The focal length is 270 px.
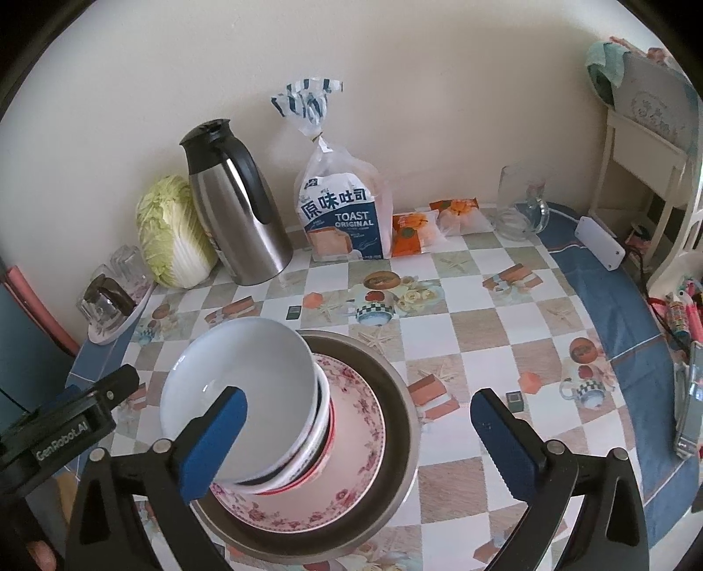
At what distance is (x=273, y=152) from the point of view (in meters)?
0.419

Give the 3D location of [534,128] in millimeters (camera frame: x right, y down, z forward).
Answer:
(354, -361, 356)

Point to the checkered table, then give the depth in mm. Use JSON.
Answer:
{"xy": [478, 325], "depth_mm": 319}

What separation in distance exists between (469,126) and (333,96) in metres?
0.250

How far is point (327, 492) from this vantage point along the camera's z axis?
190 mm

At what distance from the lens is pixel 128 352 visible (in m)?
0.386

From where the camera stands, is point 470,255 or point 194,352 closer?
point 194,352

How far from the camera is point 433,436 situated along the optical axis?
0.245 meters

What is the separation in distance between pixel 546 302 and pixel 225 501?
17.78 inches

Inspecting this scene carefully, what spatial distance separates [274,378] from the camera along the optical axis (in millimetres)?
172

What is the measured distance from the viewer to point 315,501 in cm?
18.5

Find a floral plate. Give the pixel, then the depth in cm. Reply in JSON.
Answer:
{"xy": [360, 413], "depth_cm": 23.9}

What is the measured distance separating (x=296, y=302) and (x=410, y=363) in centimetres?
19.1

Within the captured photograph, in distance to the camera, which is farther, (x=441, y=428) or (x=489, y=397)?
(x=441, y=428)

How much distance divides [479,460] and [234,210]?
0.445 meters

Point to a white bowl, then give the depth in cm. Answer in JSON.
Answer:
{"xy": [246, 369], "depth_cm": 18.2}

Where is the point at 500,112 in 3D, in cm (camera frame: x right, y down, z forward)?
(26.9, -36.8, 34.8)

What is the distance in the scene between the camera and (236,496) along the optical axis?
18.2 cm

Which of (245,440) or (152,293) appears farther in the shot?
(152,293)

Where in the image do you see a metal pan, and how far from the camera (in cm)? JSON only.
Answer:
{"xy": [404, 421], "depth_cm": 20.8}

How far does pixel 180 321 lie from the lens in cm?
41.4
